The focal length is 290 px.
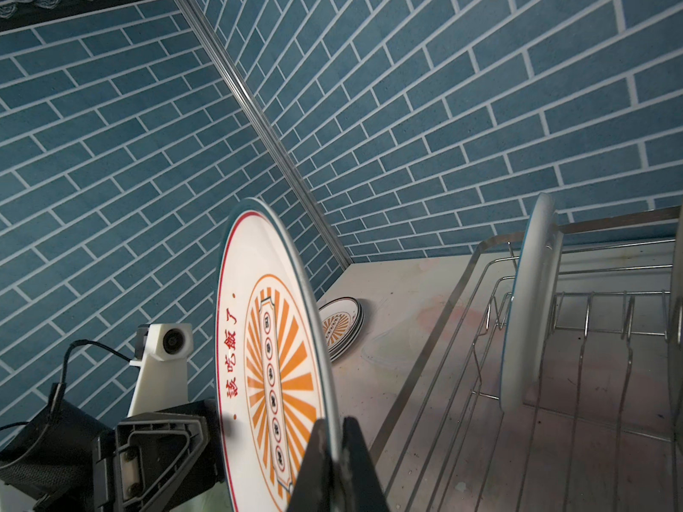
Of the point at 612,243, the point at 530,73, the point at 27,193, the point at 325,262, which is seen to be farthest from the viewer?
the point at 325,262

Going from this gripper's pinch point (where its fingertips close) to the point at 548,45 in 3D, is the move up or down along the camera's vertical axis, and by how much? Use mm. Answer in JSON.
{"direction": "up", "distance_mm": 315}

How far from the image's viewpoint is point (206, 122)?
775mm

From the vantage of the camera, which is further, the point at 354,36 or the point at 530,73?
the point at 354,36

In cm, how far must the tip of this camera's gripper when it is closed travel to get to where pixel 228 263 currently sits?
12.8

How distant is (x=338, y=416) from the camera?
0.08 metres

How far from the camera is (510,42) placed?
423 mm

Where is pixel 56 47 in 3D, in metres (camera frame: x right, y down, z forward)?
(-0.593, -0.406, 0.598)

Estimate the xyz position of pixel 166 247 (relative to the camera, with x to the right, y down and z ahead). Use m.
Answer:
(-0.429, -0.017, 0.692)

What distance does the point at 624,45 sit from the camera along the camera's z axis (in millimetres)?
360

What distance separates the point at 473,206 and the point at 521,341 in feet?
1.41

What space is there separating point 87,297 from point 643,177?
992mm

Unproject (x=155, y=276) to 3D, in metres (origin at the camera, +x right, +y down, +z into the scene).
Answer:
(-0.446, 0.048, 0.671)

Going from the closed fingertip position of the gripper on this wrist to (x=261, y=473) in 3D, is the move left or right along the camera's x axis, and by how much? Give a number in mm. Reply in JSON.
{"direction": "left", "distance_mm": 45}

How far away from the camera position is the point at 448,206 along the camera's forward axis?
63.7cm

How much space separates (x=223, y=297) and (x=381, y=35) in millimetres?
528

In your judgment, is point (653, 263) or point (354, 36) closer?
point (653, 263)

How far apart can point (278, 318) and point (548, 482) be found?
1.012ft

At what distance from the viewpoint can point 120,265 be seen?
0.63 m

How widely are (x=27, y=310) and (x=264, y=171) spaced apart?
0.60m

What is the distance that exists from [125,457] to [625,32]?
2.050 ft

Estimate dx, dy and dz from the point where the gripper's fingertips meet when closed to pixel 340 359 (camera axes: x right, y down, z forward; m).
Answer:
(0.002, 0.147, 0.497)

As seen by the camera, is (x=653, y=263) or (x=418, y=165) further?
(x=418, y=165)

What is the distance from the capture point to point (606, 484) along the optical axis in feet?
0.82

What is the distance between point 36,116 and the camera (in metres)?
0.57

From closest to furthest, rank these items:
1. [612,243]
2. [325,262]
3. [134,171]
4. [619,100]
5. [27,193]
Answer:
[619,100]
[612,243]
[27,193]
[134,171]
[325,262]

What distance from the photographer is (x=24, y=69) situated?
0.56 metres
